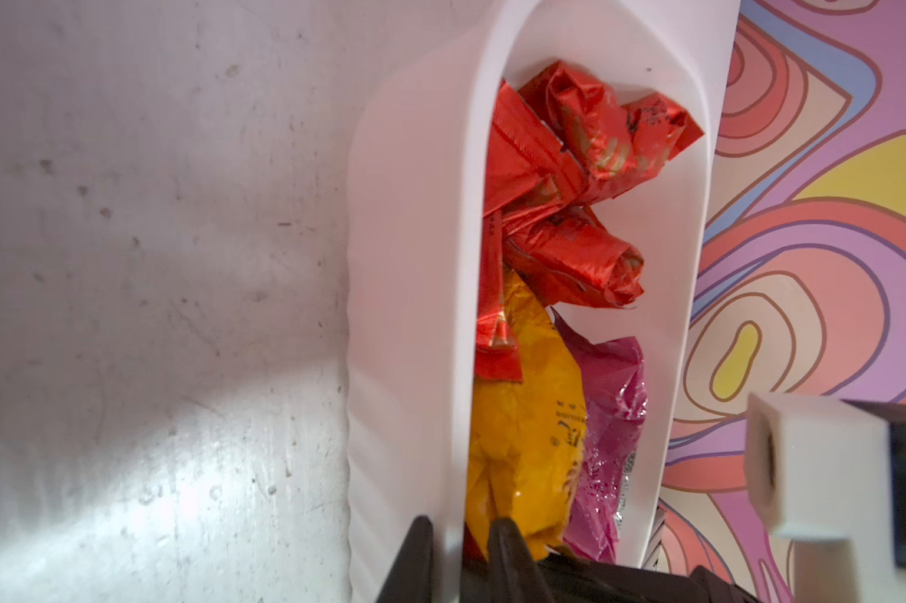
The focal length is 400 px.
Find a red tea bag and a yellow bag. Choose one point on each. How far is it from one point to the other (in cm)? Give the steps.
Red tea bag: pixel (626, 139), depth ~ 14.2 cm
Yellow bag: pixel (527, 417), depth ~ 14.0 cm
Offset across the image ~ 9.9 cm
Depth offset = 14.2 - 14.0 = 0.2 cm
Distance = sqrt(offset across the image**2 + depth offset**2) = sqrt(9.9**2 + 0.2**2) = 9.9 cm
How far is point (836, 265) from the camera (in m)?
0.400
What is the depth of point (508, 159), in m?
0.130
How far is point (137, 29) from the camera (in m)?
0.085
